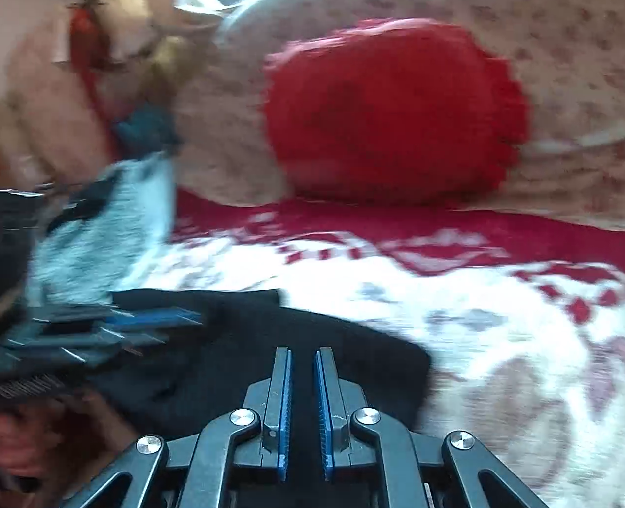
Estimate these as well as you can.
Question: From this vantage point, how far off is the surface at (470, 274)? Measure in centimetres.
Answer: 21.6cm

Question: How far is the surface at (308, 97) from me, looking through this camera? Measure in centimetres.
Answer: 41.5cm

Question: the depth at the surface at (169, 345)? Measure in centimetres.
Answer: 15.4cm

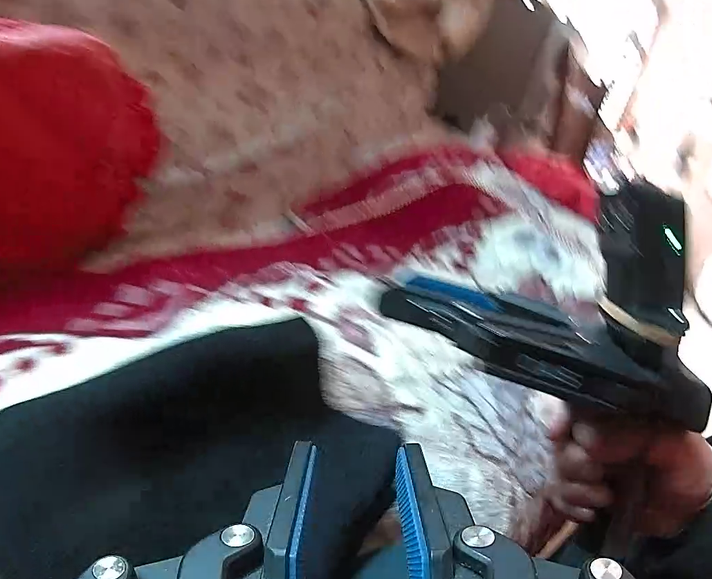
Question: From this vantage point, how far off is the surface at (286, 212)? Measure in centimetres.
Answer: 66.7cm

Question: How far is the surface at (154, 48) from me, looking through this camera? Measure in centimetres.
Answer: 49.7cm

Question: the depth at the surface at (173, 390)? Measure in centimetres.
Answer: 19.2cm

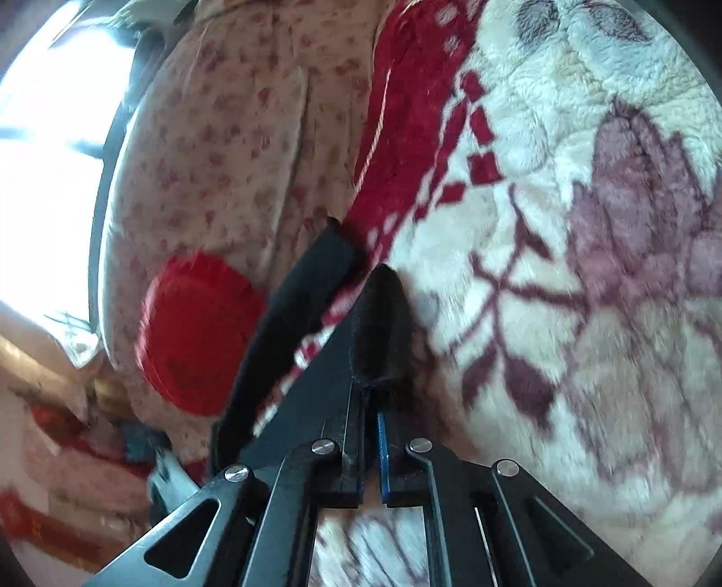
Question: From this vantage point, how far off is the surface at (497, 98)? Measure in centimetres.
Answer: 10.4cm

Question: How far is the surface at (541, 267) from me, looking through this camera? Measure in centimetres.
Answer: 10.5cm

Question: the depth at the surface at (164, 262)? Measure in centimetres.
Answer: 50.7cm

